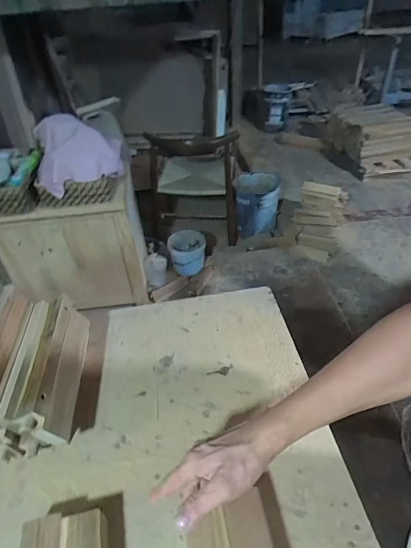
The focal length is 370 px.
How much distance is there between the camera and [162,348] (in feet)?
2.200

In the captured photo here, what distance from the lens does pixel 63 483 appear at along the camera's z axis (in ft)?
1.674

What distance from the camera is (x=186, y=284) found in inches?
79.47

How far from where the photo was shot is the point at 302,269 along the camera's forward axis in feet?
6.778

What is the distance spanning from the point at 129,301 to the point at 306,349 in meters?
0.878

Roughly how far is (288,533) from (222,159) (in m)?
2.143

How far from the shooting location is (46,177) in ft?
4.626

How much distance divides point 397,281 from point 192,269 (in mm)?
1098

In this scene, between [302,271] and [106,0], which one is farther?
[302,271]

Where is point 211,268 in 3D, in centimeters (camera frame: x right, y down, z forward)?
(3.3, -3.3, 212.5)

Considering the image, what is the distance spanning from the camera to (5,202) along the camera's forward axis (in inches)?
56.25

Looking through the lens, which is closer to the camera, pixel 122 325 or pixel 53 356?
pixel 53 356

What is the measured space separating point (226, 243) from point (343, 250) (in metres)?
0.722

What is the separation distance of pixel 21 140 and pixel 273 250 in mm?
1560

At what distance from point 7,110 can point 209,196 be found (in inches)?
46.79

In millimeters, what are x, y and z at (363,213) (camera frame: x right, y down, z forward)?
(1016, -390, 2381)

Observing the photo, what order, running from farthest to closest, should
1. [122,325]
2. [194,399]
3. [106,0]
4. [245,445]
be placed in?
[106,0] → [122,325] → [194,399] → [245,445]

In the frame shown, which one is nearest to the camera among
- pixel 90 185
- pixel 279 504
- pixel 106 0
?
pixel 279 504

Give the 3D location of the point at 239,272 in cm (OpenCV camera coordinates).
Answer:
(19.1, -1.0, 207.3)

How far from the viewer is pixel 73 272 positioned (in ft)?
5.699

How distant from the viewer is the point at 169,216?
94.75 inches

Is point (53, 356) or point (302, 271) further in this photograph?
point (302, 271)

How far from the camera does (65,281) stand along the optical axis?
5.784 feet
